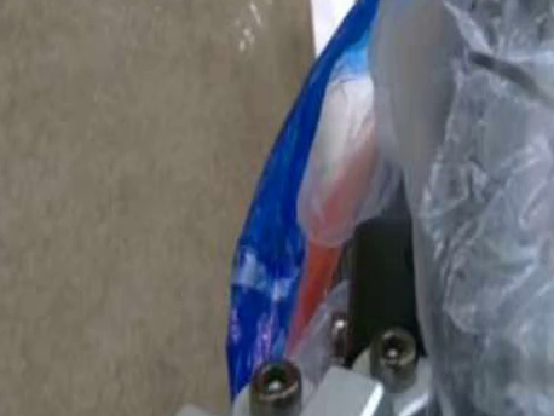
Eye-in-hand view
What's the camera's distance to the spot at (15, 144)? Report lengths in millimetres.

416 millimetres

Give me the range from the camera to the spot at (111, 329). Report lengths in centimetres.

39.7 centimetres

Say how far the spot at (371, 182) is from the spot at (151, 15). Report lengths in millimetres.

365 millimetres

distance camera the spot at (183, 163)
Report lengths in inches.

17.2 inches

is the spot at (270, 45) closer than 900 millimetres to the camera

yes

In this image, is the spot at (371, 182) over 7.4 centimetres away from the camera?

yes

